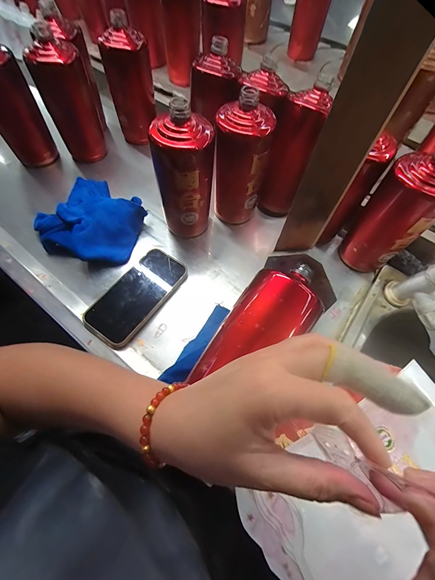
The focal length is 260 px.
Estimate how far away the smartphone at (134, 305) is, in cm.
39.8
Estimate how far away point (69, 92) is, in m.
0.430
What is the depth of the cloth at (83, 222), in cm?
45.1
